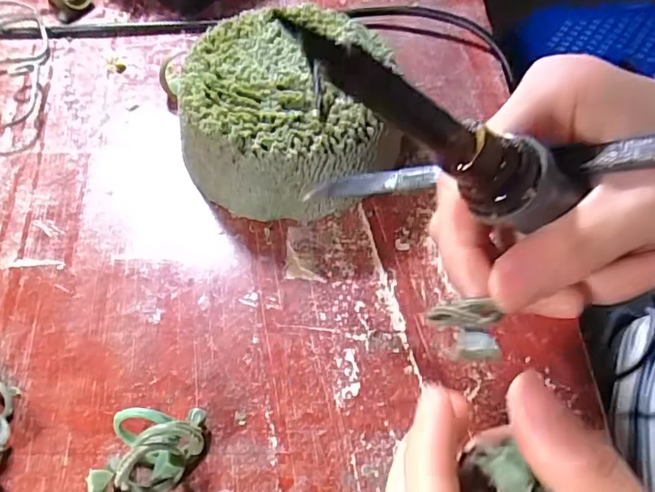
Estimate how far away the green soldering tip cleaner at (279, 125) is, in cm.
24.7
